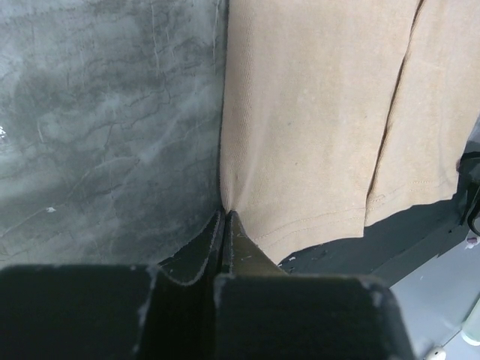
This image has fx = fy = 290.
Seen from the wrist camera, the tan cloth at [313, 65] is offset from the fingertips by 42 mm right.
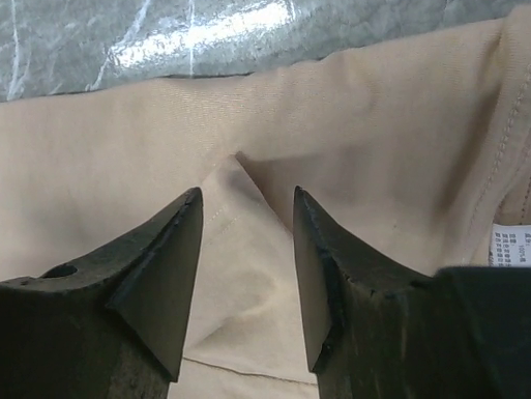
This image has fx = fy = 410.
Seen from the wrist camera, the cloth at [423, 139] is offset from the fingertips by 61 mm right.
